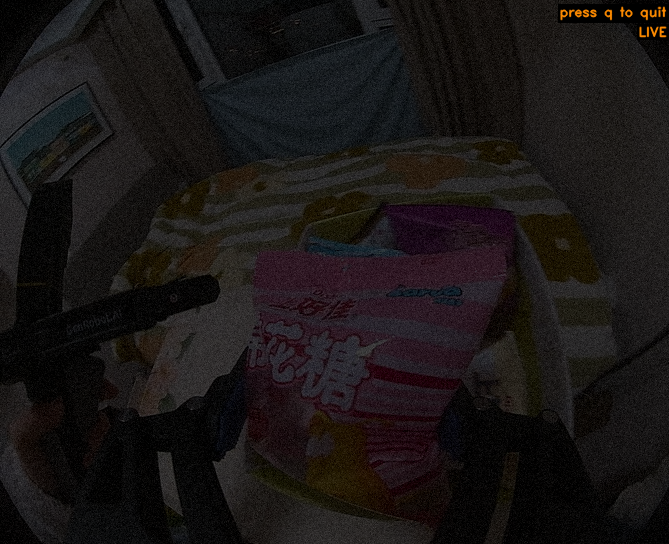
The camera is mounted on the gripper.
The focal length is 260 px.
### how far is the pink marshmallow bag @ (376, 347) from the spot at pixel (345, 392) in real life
about 17 mm

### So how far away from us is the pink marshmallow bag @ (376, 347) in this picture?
about 74 mm

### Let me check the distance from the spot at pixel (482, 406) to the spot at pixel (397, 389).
about 33 mm

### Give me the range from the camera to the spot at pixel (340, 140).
about 1354 mm

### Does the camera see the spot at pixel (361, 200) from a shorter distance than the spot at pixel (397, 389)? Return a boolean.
false

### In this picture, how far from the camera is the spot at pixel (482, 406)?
about 71 mm

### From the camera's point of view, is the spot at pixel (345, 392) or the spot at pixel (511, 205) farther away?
the spot at pixel (511, 205)

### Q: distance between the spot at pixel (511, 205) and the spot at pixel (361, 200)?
about 496 mm

